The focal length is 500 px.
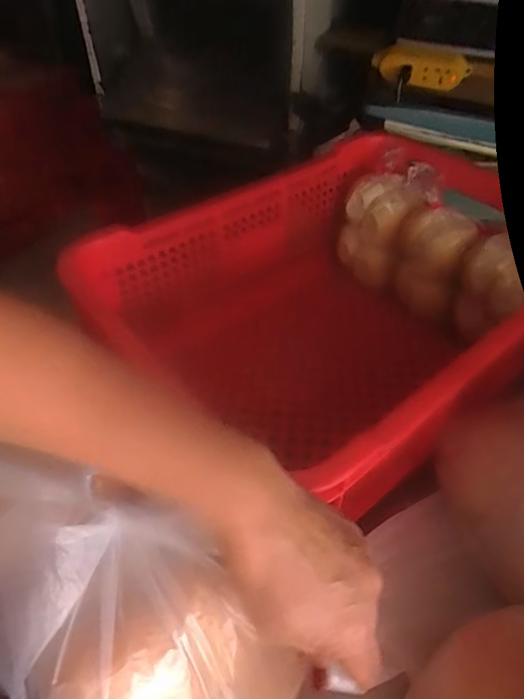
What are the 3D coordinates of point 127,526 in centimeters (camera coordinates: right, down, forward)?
(-7.8, 10.3, 28.9)

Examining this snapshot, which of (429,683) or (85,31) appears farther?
(85,31)

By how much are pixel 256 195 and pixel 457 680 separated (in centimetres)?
51.1

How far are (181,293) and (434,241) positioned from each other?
12.66 inches

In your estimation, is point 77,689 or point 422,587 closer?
point 77,689

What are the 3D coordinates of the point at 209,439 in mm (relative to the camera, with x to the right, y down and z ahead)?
(-27, 46, 254)

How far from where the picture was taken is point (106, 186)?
1.631 m

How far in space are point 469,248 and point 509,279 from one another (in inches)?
2.60

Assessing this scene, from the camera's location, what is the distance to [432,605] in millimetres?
379

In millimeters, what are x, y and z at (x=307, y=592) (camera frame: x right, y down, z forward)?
(21, 115, 235)

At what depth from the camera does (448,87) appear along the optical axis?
0.878 m

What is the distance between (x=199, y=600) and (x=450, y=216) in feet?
1.758

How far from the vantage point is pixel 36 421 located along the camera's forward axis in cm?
24.4

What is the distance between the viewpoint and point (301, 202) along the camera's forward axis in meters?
0.670

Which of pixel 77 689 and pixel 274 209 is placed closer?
pixel 77 689

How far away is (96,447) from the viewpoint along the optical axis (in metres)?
0.247

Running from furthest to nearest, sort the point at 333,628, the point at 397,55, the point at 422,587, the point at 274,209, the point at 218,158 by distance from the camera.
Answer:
the point at 218,158 → the point at 397,55 → the point at 274,209 → the point at 422,587 → the point at 333,628

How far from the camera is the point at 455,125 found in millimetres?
829

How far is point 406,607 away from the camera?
0.367 metres

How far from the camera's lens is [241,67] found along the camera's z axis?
1394 mm

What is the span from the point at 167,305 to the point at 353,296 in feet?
0.906

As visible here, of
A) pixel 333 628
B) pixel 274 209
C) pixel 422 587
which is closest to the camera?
pixel 333 628

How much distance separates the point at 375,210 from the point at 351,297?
5.14 inches
